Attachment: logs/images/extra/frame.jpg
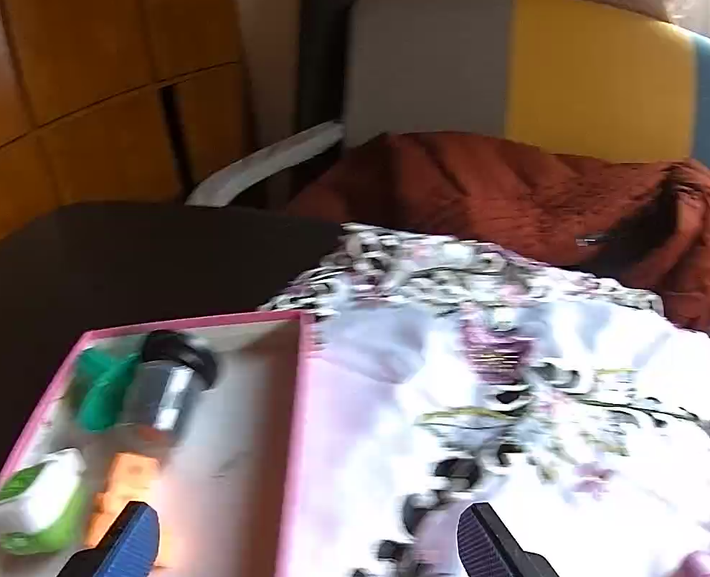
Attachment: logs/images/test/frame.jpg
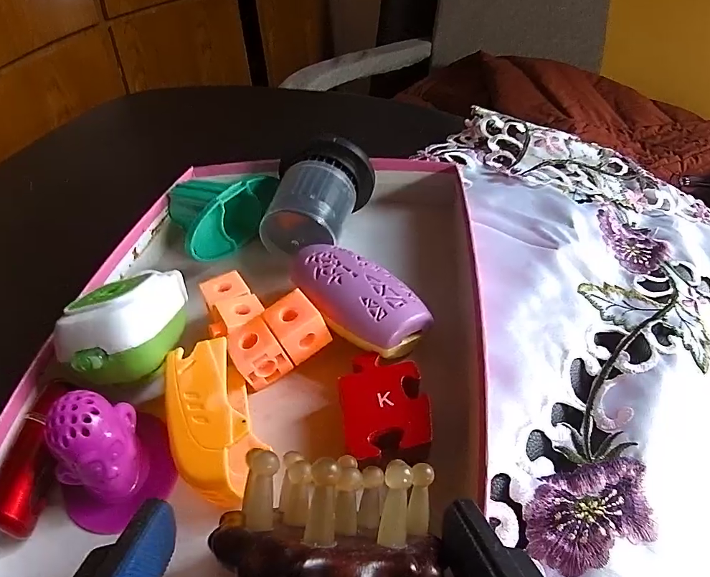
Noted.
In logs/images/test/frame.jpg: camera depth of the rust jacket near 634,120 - 57 centimeters.
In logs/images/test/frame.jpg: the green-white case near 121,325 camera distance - 15 centimeters.
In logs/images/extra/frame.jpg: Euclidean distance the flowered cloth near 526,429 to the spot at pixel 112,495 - 25 centimeters.
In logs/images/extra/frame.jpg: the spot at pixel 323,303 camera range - 37 centimeters.
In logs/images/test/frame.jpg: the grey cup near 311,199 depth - 22 centimeters.
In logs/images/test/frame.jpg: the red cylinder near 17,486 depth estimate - 12 centimeters.
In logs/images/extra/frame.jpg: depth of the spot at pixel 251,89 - 139 centimeters.
